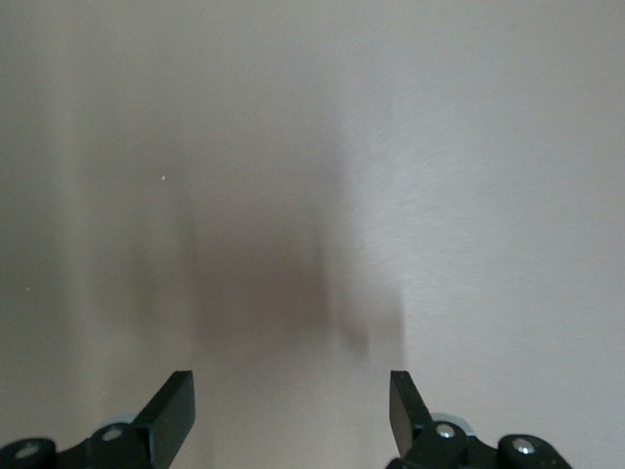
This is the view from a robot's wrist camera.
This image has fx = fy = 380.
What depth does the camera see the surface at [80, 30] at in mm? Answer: 183 mm
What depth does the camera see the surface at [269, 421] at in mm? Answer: 194 mm
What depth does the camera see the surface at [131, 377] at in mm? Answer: 195 mm
